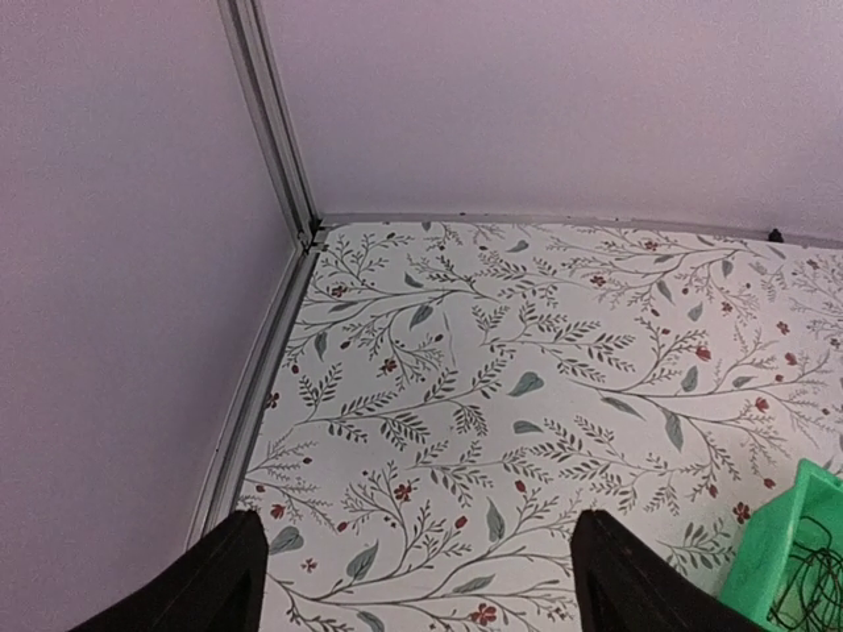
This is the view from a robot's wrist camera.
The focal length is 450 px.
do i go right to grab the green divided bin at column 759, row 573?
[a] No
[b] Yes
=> [b] Yes
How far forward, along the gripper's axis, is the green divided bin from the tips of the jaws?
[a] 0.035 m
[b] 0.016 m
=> [a] 0.035 m
